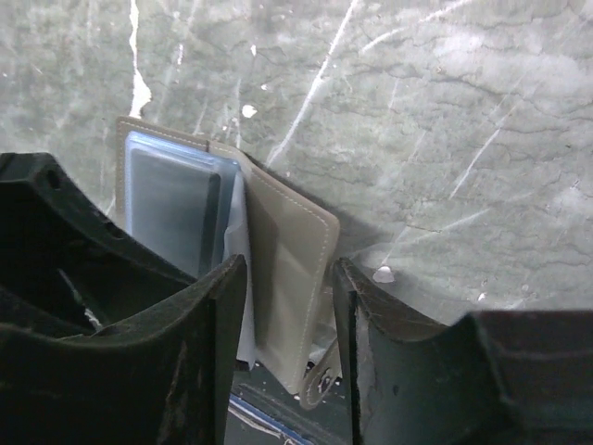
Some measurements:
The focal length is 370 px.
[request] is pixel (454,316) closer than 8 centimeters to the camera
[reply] No.
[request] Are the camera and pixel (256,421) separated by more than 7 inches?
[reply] Yes.
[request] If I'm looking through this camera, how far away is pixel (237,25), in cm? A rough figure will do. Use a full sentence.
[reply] Seen from the camera, pixel (237,25) lies at a depth of 17 centimeters.
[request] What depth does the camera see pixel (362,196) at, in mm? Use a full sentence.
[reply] Along the camera's viewing axis, pixel (362,196) is 170 millimeters out.
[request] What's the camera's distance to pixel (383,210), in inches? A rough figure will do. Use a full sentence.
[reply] The estimated depth of pixel (383,210) from the camera is 7 inches.
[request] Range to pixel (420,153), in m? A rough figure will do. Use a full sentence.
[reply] In this image, the depth of pixel (420,153) is roughly 0.15 meters.
